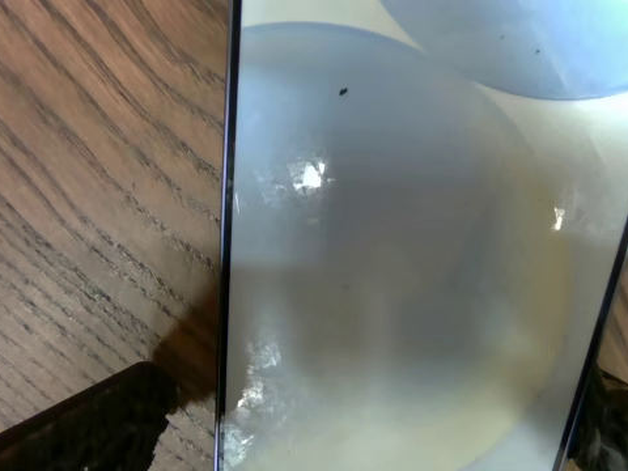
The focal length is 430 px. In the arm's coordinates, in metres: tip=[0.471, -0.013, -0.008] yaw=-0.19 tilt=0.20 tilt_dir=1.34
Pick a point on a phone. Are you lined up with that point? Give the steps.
Phone: pixel (446, 124)
Where the gripper would land: (367, 386)
Error right in the image ≈ 0.015 m
Error up in the image ≈ 0.057 m
Image right, in the arm's axes = (cos(yaw), sin(yaw)) = (cos(-0.19), sin(-0.19)) = (0.982, -0.189)
Image up, in the arm's axes = (-sin(yaw), cos(yaw)) = (0.189, 0.982)
Move = error right × image right + error up × image up = 0.015 × (0.982, -0.189) + 0.057 × (0.189, 0.982) = (0.026, 0.053) m
Goal = tip + move = (0.471, -0.013) + (0.026, 0.053) = (0.497, 0.040) m
Length of the move = √(0.026² + 0.053²) = 0.059 m
Lined up (within 0.02 m)? 0.059 ≥ 0.02, so no
